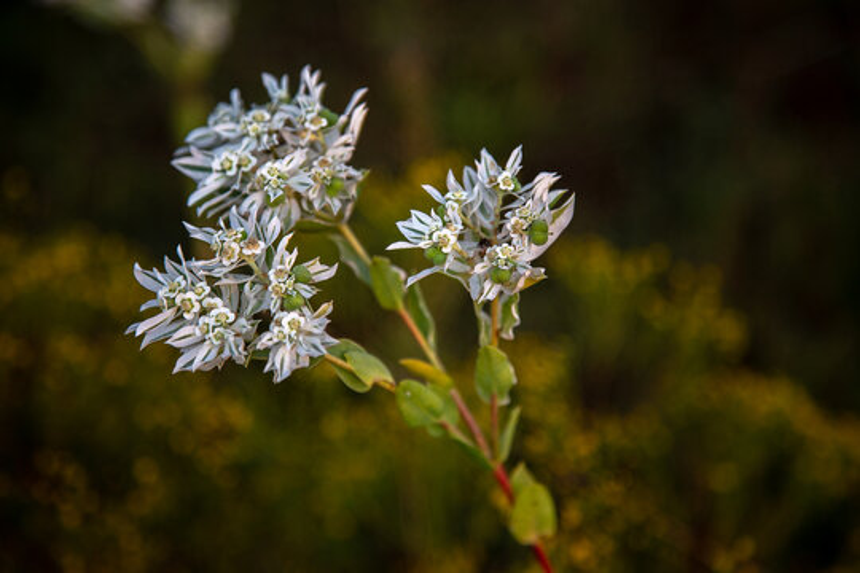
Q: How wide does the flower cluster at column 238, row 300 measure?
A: 0.056 m
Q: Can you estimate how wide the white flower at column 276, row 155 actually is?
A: 0.058 m
